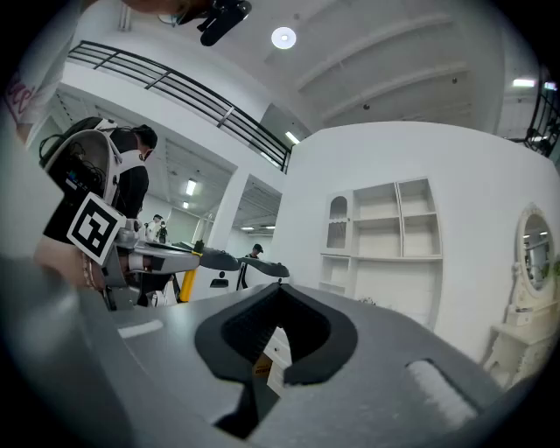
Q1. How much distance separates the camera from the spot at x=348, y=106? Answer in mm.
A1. 2987 millimeters

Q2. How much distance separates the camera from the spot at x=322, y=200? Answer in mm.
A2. 1696 millimeters

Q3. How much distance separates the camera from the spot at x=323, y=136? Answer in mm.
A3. 2125 millimeters

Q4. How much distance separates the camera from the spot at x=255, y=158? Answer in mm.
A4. 2099 millimeters

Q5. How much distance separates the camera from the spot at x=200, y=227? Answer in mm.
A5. 5621 millimeters

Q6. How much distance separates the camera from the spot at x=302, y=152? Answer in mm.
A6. 2436 millimeters

